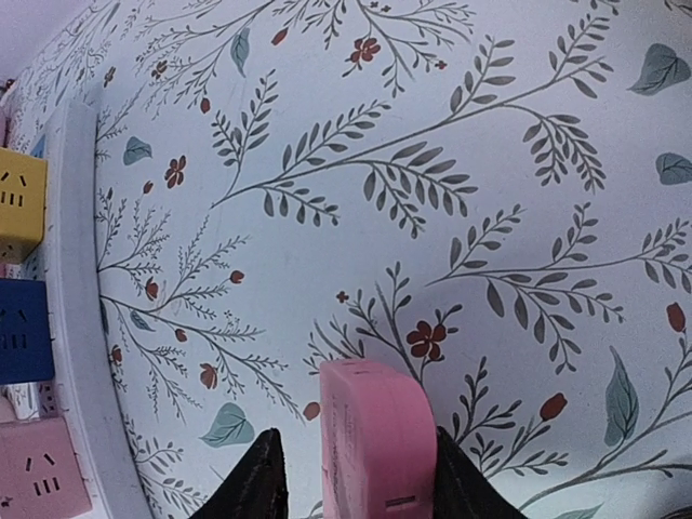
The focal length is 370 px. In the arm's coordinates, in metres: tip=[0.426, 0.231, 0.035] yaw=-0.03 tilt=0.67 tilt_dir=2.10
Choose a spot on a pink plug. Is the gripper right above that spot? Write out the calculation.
Pink plug: at (373, 427)
Spot straight below the gripper: (352, 446)
Error right in the image ~ 0.013 m
Error up in the image ~ 0.012 m
Image right, in the arm's axes = (cos(yaw), sin(yaw)) = (cos(-0.03), sin(-0.03)) = (1.000, -0.030)
Image up, in the arm's axes = (-sin(yaw), cos(yaw)) = (0.030, 1.000)
Move = error right * image right + error up * image up = 0.013 * (1.000, -0.030) + 0.012 * (0.030, 1.000) = (0.013, 0.012) m
Target = tip + move = (0.426, 0.231) + (0.013, 0.012) = (0.439, 0.243) m
Distance to move = sqrt(0.013**2 + 0.012**2) = 0.018 m
Lined up (within 0.02 m)? 0.018 < 0.02, so yes
